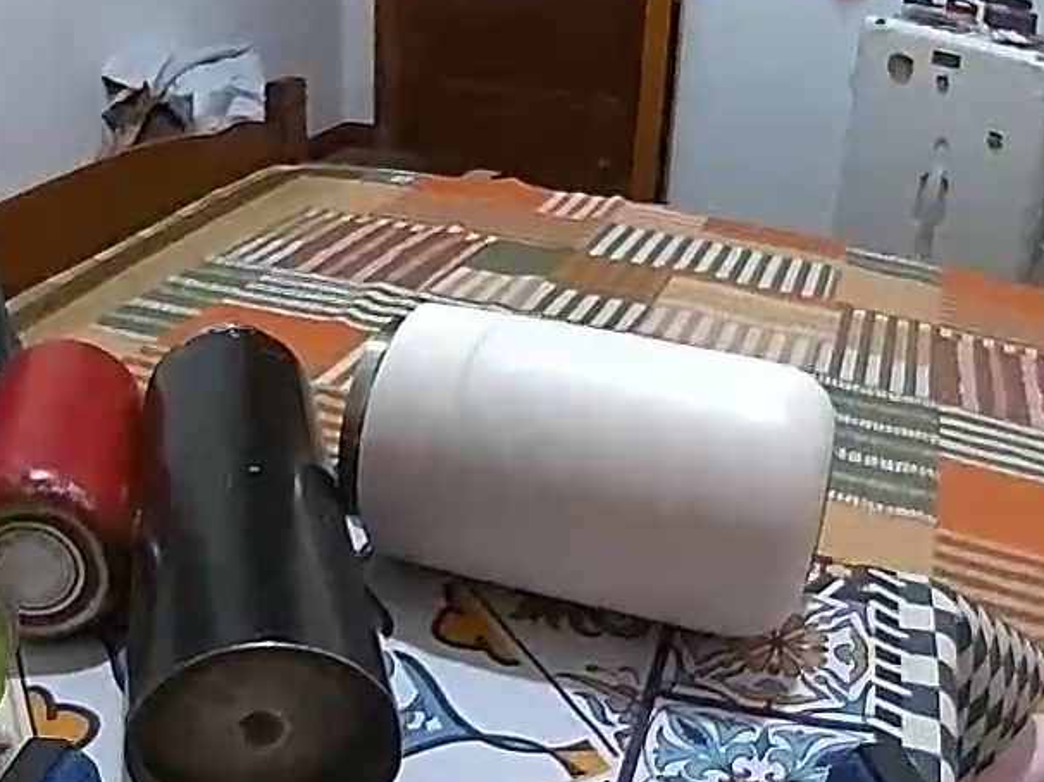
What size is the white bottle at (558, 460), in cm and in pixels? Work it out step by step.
Real size ~ 13.9 cm
Edges: (344, 418), (821, 513)
Size in the image = sqrt((821 - 344)**2 + (513 - 418)**2) = 486 px
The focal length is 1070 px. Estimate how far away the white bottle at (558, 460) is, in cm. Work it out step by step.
Distance from the camera = focal length * real size / size in the image = 1070 * 13.9 / 486 = 30.6 cm
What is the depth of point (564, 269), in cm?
114.9
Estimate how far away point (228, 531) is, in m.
0.254
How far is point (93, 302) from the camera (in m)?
1.052
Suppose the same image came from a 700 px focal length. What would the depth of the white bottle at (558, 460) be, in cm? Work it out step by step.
Distance from the camera = focal length * real size / size in the image = 700 * 13.9 / 486 = 20.0 cm
